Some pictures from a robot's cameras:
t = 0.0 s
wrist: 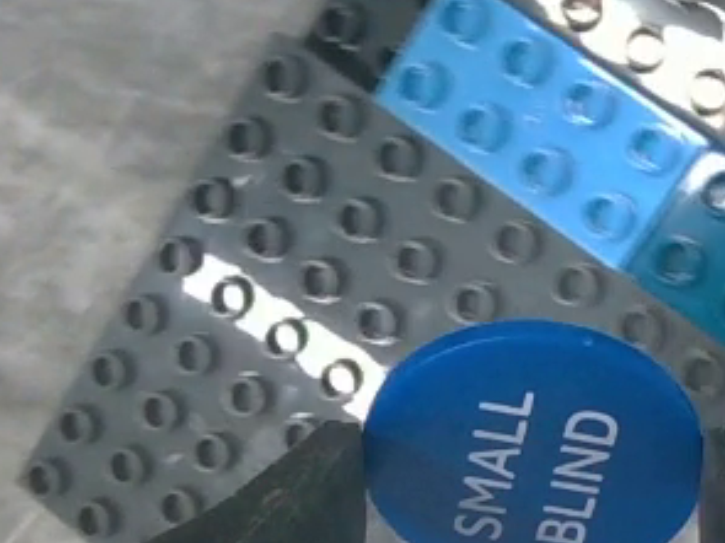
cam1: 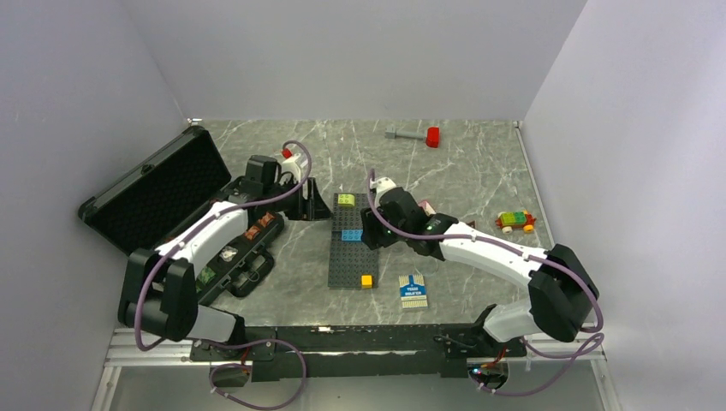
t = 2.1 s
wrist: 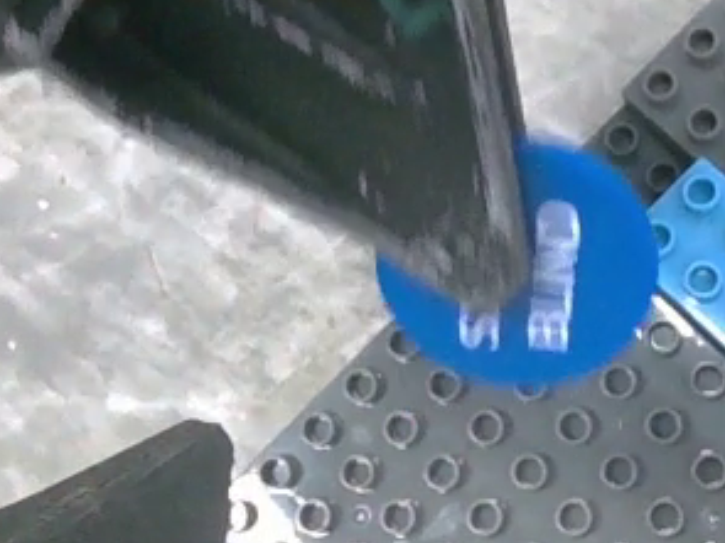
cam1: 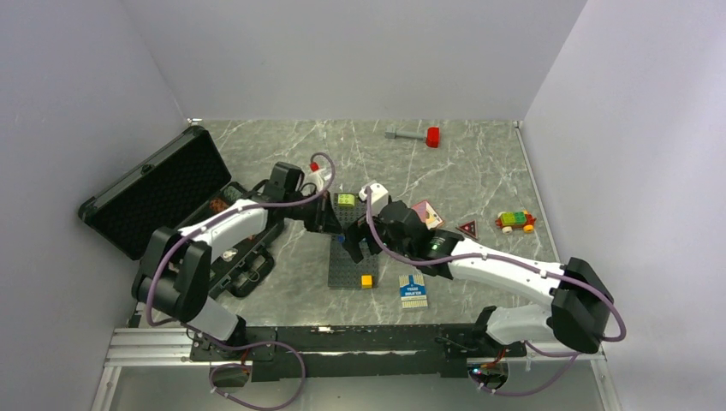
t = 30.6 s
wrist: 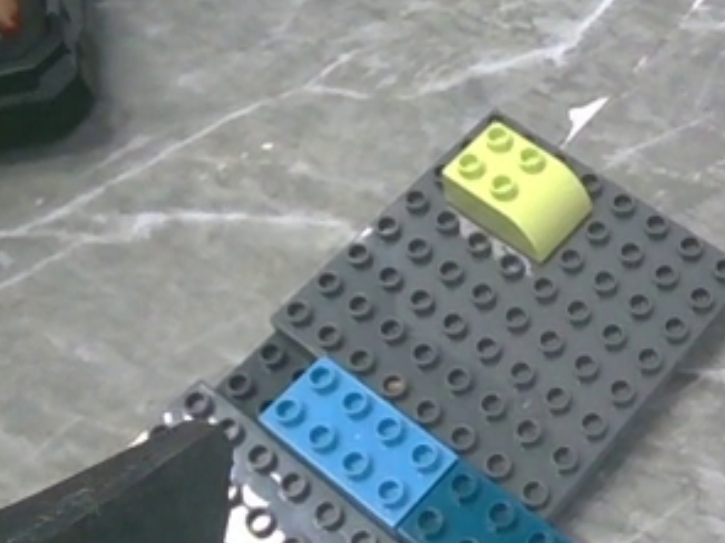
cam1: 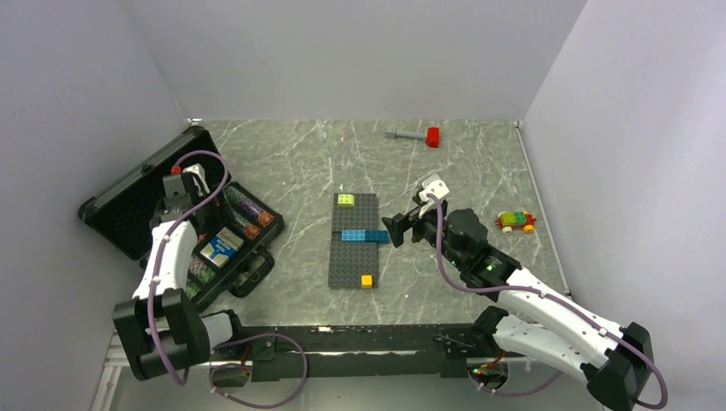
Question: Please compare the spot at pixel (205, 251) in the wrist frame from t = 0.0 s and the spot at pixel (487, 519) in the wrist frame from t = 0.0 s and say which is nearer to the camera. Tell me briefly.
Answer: The spot at pixel (487, 519) in the wrist frame from t = 0.0 s is closer.

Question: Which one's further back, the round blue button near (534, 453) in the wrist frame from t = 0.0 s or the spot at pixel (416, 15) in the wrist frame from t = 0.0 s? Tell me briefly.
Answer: The spot at pixel (416, 15) in the wrist frame from t = 0.0 s is farther.

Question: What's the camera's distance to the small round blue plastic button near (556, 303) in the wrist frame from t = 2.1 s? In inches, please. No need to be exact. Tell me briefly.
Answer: I'd say 7 inches.

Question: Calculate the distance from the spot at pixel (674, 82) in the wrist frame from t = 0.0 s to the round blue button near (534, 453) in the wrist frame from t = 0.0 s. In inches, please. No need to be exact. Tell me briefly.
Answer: They're about 4 inches apart.

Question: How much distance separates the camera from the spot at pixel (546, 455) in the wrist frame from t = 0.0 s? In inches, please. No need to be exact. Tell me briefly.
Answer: Approximately 6 inches.

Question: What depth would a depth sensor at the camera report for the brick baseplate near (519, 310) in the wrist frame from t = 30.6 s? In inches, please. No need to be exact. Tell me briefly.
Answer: I'd estimate 15 inches.

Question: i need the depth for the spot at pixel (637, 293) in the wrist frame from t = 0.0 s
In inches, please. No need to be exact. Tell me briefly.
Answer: Looks like 8 inches.

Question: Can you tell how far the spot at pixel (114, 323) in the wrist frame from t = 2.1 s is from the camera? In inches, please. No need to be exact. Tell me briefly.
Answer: It's 13 inches away.

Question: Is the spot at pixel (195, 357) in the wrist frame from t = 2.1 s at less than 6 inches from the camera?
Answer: No

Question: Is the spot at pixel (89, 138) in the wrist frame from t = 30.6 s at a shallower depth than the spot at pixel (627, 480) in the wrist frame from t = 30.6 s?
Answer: No

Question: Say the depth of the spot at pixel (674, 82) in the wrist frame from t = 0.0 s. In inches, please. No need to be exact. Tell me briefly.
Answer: Estimated at 8 inches.

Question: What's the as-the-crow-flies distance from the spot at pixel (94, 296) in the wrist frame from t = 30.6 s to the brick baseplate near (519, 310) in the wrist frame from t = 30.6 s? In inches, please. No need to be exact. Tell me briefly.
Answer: 7 inches

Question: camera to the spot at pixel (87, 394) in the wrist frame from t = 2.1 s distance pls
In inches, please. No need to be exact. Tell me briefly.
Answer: About 13 inches.

